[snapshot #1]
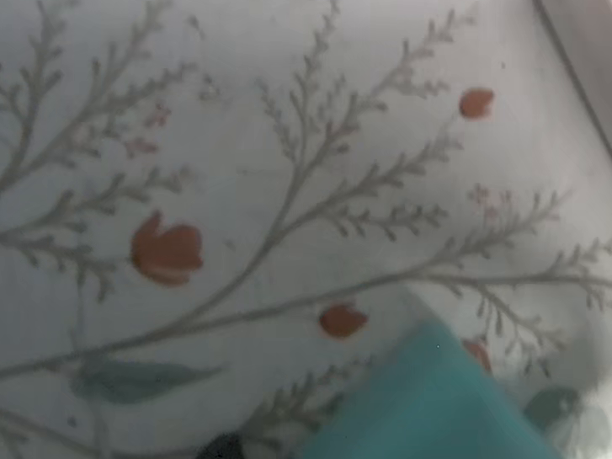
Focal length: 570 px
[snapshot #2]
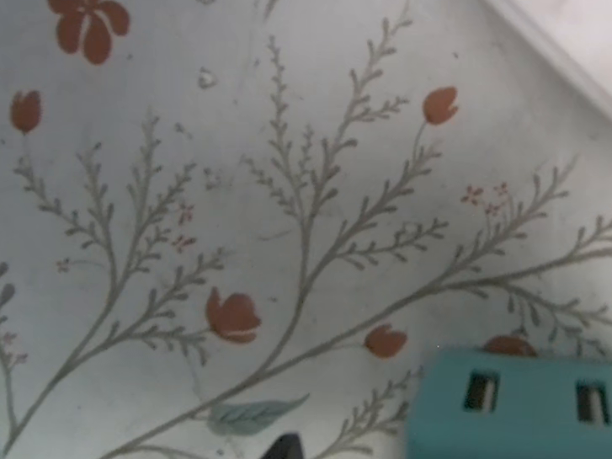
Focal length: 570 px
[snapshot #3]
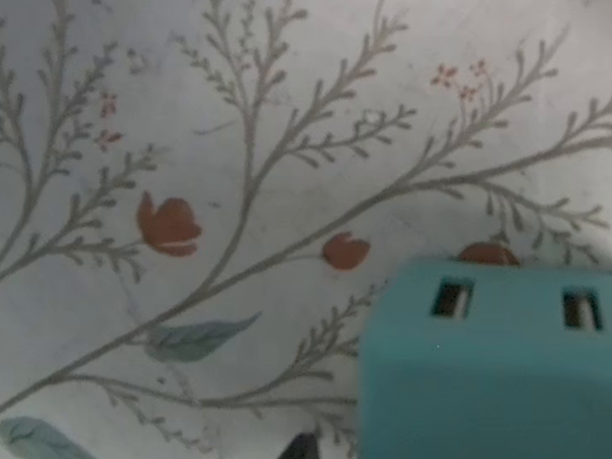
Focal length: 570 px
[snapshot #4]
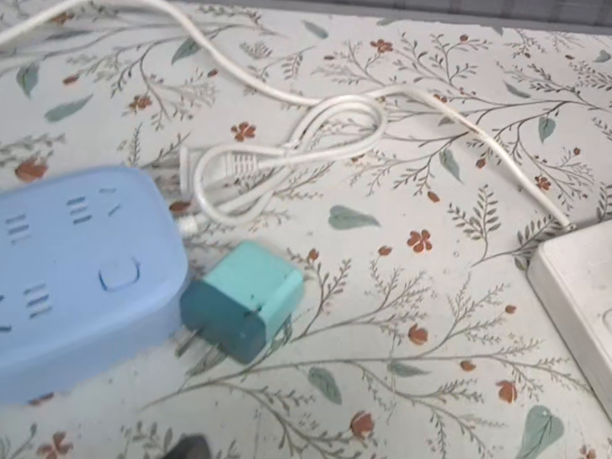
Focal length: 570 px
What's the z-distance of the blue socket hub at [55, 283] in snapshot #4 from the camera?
31 cm.
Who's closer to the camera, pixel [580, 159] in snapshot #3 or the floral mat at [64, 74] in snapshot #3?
Pixel [580, 159] in snapshot #3.
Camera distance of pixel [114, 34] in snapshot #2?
12 cm.
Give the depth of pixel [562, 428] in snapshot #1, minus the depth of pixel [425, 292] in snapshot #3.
3 cm.
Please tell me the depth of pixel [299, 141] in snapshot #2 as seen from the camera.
11 cm.
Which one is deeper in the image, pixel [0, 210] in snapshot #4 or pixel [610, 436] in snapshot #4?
Pixel [0, 210] in snapshot #4.
